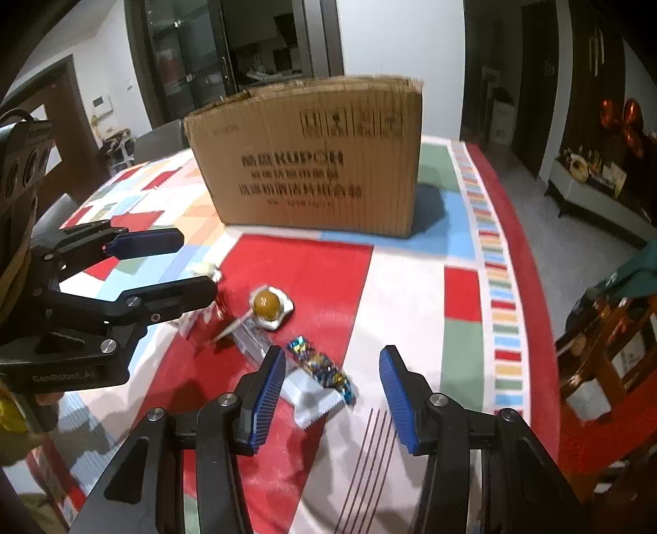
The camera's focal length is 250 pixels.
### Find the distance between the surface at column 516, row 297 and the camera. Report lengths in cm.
19.3

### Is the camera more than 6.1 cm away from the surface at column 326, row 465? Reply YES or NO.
YES.

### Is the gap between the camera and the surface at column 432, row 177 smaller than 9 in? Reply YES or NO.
NO.

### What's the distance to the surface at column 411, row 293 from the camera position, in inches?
8.3

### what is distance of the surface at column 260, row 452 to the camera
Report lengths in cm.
13.8

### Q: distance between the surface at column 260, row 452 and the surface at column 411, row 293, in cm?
17.4

